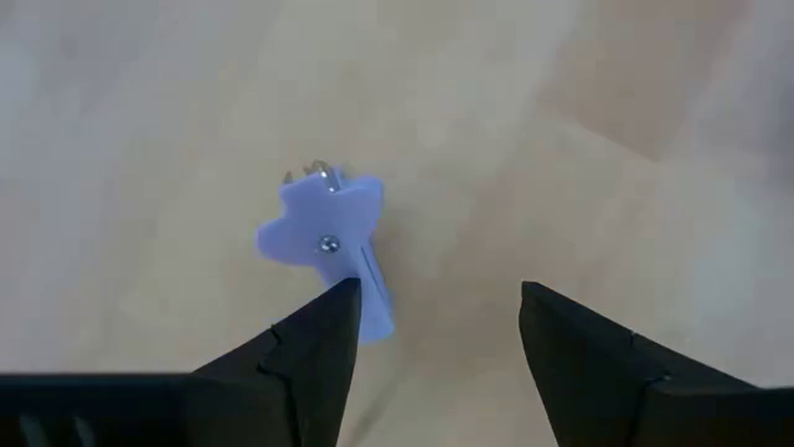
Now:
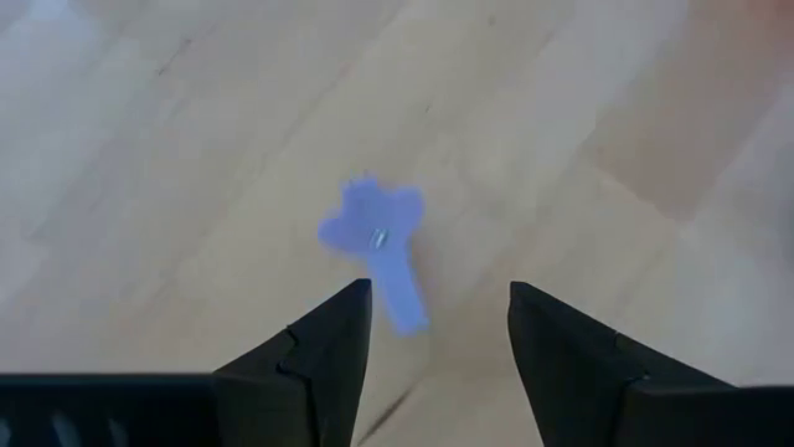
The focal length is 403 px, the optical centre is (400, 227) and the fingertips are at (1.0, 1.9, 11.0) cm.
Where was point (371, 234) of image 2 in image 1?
[320, 240]
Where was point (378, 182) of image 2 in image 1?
[322, 179]
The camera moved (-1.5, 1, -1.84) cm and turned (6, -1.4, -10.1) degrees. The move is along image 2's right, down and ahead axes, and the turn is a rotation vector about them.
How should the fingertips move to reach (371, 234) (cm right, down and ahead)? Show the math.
Match in image 1: (320, 240)
Lens distortion: small
Corrected for the turn = (320, 240) rotated by (-6, 1.4, 10.1) degrees = (325, 269)
Parallax in x = 325 - 371 = -46 px
Pixels from centre = 325 - 400 = -75 px
Depth = (focal length · move right - pixels from centre · move ahead) / parallax = (403 · (-1.5) - (-75) · (-1.84)) / (-46) = (-604.5 - 138) / (-46) = -742.5 / (-46) = 16.1 cm
Right of the camera = (x - centre x) · depth / focal length = (371 - 400) · 16.1 / 403 = -1.2 cm
Down from the camera = (y - centre y) · depth / focal length = (234 - 227) · 16.1 / 403 = 0.3 cm
Offset = (right, down, depth) - fingertips = (-1.2, 0.3, 16.1) - (1.0, 1.9, 11.0) = (-2.2, -1.6, 5.1) cm
Would closing now pinch that exact spot? no
